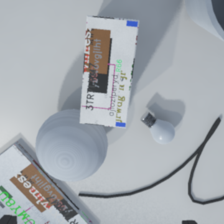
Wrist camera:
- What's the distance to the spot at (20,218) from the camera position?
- 32.6 cm, roughly.
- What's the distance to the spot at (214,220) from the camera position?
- 32.5 cm, roughly.
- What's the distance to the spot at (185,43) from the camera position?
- 26.7 cm, roughly.
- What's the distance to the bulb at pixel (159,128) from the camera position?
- 27.4 cm, roughly.
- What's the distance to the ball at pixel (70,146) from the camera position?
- 23.5 cm, roughly.
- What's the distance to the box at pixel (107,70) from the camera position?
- 20.6 cm, roughly.
